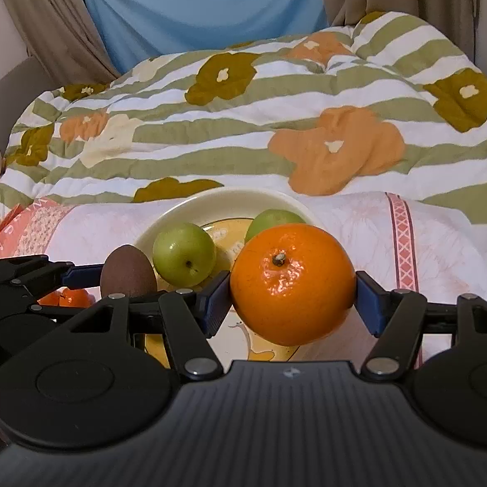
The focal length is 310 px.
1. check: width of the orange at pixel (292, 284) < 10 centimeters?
yes
